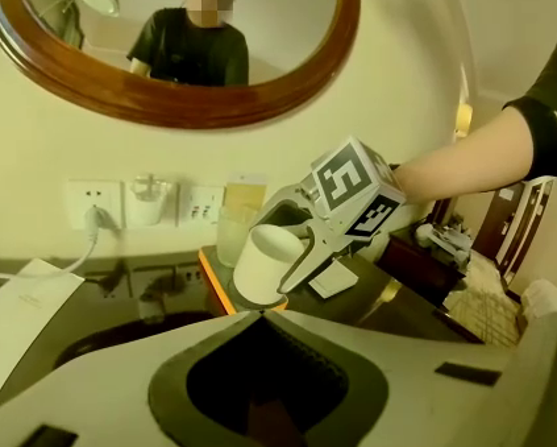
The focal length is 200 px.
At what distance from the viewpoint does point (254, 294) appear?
0.896 feet

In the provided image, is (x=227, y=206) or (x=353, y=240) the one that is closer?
(x=353, y=240)

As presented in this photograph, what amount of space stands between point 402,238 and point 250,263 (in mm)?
1186

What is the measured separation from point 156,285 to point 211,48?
409mm

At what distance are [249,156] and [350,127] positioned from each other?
35.1 cm

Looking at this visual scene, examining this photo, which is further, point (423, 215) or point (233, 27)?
point (423, 215)

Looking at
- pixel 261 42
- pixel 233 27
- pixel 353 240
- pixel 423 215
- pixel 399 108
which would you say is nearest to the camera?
pixel 353 240

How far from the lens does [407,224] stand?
140.9 cm

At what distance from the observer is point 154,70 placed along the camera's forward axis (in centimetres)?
21.7

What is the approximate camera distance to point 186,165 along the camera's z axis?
1.072 ft

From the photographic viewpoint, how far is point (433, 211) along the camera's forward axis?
1153 mm

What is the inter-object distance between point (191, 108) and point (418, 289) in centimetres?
136.3

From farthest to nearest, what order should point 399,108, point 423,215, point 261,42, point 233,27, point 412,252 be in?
point 423,215, point 412,252, point 399,108, point 261,42, point 233,27

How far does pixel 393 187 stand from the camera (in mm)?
175

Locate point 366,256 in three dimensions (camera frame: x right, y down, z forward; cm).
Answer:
(50.7, 19.1, 110.3)

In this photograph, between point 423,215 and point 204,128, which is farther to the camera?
point 423,215

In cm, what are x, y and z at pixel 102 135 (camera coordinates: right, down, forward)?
(-27.0, -13.5, 22.1)

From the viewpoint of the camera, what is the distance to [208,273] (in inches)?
13.16

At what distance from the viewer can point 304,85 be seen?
365 millimetres

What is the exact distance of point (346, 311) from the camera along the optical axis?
14.05 inches

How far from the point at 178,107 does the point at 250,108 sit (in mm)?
130

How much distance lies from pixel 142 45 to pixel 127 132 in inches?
5.50

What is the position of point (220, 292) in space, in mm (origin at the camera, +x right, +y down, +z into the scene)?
(-90, 110, 298)
